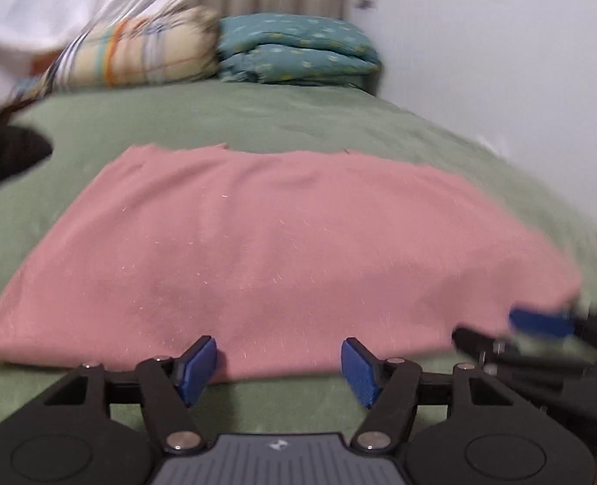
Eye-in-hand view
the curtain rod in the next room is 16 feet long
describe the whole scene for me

a piece of pink fabric is spread out on a bed with a green cover, and a black gripper with blue fingertips reaches in from the bottom. at the back there's a plaid pillow beside a patterned teal one, with a pale wall on the right. parts of other dark equipment show at the left and right edges.

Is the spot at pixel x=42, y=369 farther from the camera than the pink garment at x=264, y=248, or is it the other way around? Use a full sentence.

Of the spot at pixel x=42, y=369 and the pink garment at x=264, y=248, the one sitting further away is the pink garment at x=264, y=248.

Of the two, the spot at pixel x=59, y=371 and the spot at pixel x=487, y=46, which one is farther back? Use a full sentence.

Between the spot at pixel x=487, y=46 and the spot at pixel x=59, y=371, the one that lies farther from the camera is the spot at pixel x=487, y=46.

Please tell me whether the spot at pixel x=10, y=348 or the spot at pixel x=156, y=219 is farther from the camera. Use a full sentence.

In terms of distance to the camera, between the spot at pixel x=10, y=348 and the spot at pixel x=156, y=219 the larger belongs to the spot at pixel x=156, y=219.

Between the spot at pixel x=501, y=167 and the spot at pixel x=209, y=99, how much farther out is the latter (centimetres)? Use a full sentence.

Along the optical axis, the spot at pixel x=209, y=99 lies beyond the spot at pixel x=501, y=167 by 13.7 cm.

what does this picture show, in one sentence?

a black gripper with blue tips is in front of some pink fabric laid out on a green bed, with pillows in the background.

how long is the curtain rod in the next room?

16 feet long

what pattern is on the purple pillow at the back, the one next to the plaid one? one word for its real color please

teal

